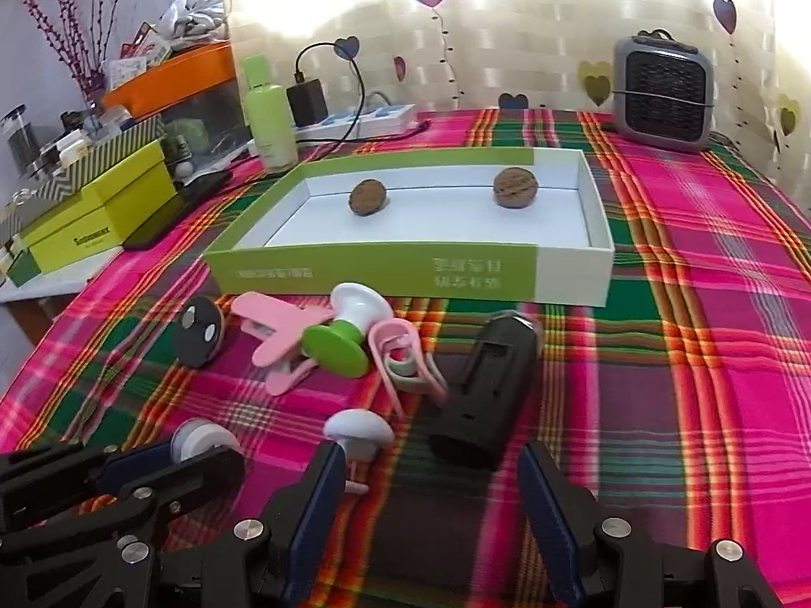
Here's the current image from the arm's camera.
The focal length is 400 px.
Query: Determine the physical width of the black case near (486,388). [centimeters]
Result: 2.5 cm
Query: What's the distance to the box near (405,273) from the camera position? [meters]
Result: 0.204 m
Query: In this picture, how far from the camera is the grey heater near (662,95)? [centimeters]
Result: 31.3 cm
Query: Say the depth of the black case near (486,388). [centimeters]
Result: 14.6 cm
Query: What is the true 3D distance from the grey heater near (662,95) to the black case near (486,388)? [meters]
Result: 0.407 m
